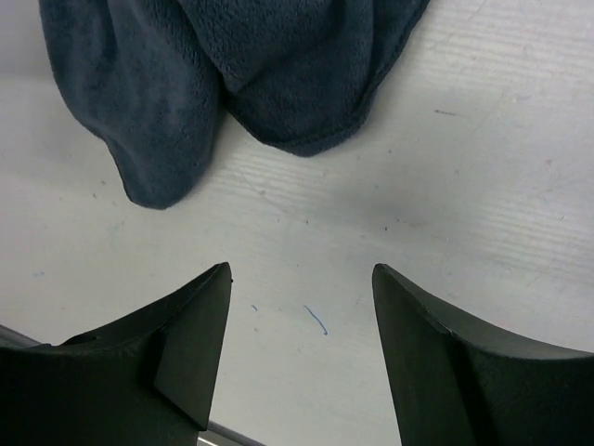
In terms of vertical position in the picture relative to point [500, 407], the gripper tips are further up.
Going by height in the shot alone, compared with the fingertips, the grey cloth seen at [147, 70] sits higher.
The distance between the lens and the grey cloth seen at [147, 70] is 183 millimetres.
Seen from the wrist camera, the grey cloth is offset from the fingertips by 78 millimetres left.
